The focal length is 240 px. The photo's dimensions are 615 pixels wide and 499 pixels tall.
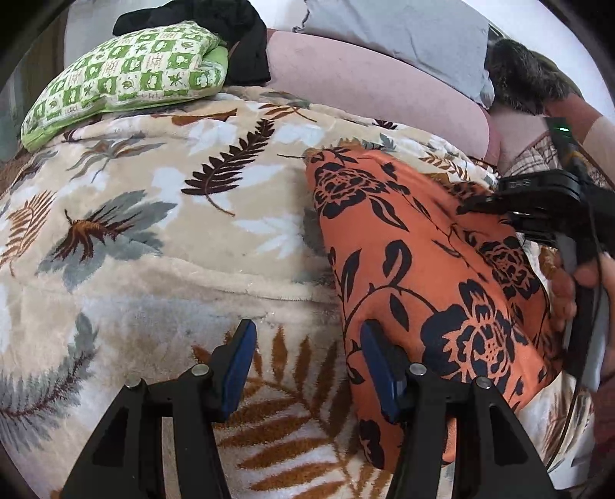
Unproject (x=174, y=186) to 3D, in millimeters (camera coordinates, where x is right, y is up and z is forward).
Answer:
(-142, 84, 214)

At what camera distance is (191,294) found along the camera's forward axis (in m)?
0.15

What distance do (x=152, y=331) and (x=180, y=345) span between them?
23 millimetres

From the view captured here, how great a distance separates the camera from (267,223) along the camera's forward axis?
21.0cm

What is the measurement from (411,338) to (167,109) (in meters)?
0.51

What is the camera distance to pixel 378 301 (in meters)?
0.12

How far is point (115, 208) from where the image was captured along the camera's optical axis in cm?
17.6

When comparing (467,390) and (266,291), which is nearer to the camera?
(467,390)

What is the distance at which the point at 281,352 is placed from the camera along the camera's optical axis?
5.65 inches

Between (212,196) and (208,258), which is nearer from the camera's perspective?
(208,258)

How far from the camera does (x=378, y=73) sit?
1.267 feet

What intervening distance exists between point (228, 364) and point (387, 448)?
3.57 inches

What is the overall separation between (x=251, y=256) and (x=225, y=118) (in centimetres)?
28.2

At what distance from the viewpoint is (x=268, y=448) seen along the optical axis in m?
0.10

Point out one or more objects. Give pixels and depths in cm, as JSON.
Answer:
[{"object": "leaf-print blanket", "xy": [161, 214], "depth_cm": 18.8}]

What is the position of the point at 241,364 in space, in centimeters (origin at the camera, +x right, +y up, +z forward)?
(-2.7, -4.2, 9.0)

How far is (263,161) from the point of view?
0.27 meters

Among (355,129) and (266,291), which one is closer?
(266,291)
